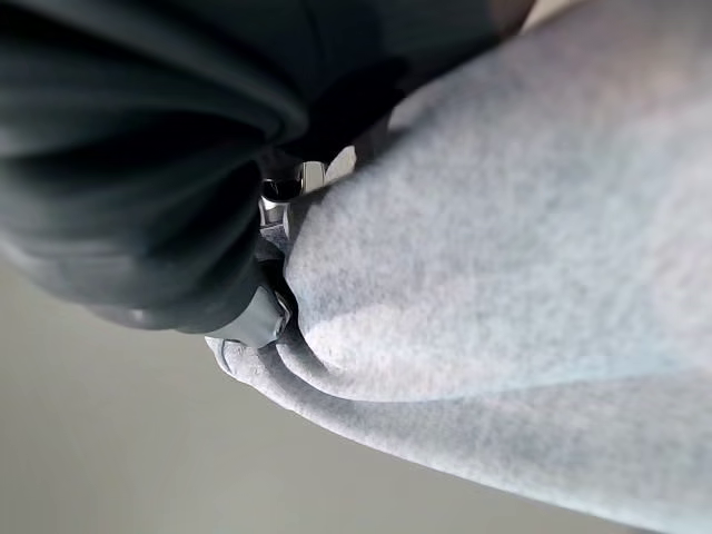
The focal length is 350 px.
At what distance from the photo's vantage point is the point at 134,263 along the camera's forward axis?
0.05 meters

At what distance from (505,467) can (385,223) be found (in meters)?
0.06

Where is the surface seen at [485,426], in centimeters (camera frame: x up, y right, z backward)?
(-3.1, 3.2, -7.6)

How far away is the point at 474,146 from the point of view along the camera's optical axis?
2.45 inches

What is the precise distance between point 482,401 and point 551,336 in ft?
0.08

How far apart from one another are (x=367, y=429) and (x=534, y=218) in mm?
64

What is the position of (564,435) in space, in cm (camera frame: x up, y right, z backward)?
(-2.9, 4.3, -6.7)

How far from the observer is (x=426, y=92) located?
0.205 feet

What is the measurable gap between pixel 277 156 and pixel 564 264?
6.6 cm

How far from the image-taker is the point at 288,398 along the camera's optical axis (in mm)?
99

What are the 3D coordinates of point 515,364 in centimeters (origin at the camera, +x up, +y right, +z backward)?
(-1.5, 3.3, -6.5)

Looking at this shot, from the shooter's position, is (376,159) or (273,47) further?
(376,159)

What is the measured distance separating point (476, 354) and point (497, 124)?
0.04m

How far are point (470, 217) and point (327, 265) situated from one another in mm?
31

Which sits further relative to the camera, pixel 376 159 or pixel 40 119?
pixel 376 159

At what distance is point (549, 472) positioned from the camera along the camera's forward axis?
68mm

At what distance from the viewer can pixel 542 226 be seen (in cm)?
6.1

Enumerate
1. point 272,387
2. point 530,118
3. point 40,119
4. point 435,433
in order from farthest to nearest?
point 272,387, point 435,433, point 530,118, point 40,119

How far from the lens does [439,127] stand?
6.3cm

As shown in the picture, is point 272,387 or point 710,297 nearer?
point 710,297

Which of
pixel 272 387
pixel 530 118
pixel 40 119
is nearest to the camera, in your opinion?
pixel 40 119

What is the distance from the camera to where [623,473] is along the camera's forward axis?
0.200ft

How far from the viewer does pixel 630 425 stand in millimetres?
61
